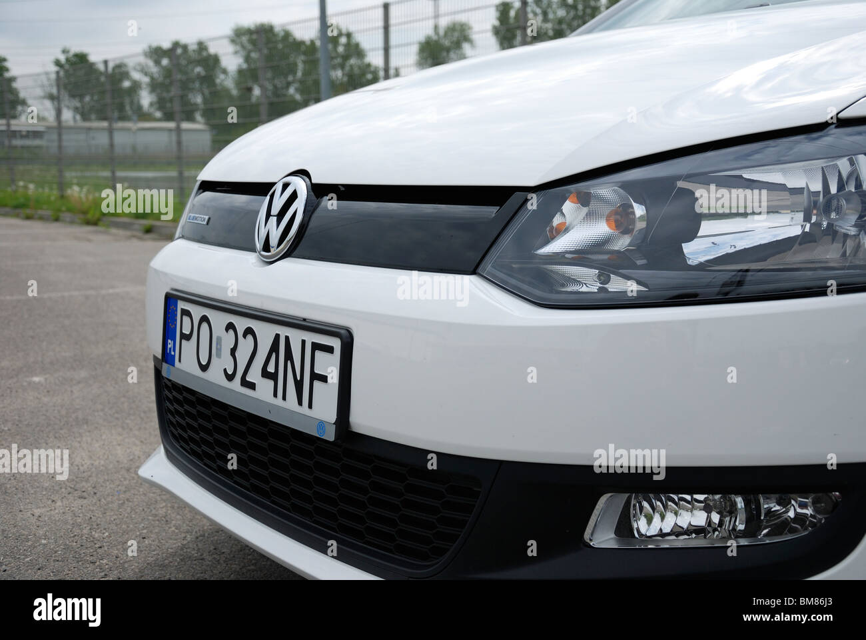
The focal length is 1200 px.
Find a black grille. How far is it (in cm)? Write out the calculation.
Pixel: (323, 478)
Opposite edges: (164, 415), (461, 533)
Apparent span = √((461 − 164)² + (533 − 415)²) = 320 px
True span ≈ 42.7 cm
Depth = focal length × true span ÷ apparent span = 1200 × 42.7 ÷ 320 = 160.1 cm
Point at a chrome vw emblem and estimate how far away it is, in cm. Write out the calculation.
Pixel: (280, 217)
Opposite edges: (264, 259), (295, 175)
Apparent span = √((295 − 264)² + (259 − 175)²) = 90 px
True span ≈ 12.6 cm
Depth = focal length × true span ÷ apparent span = 1200 × 12.6 ÷ 90 = 168.0 cm
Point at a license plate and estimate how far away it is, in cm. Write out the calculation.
Pixel: (260, 362)
Opposite edges: (164, 325), (347, 397)
Apparent span = √((347 − 164)² + (397 − 325)²) = 197 px
True span ≈ 26.9 cm
Depth = focal length × true span ÷ apparent span = 1200 × 26.9 ÷ 197 = 163.9 cm
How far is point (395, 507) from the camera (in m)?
1.547
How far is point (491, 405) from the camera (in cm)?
139.8
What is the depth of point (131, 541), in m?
2.116
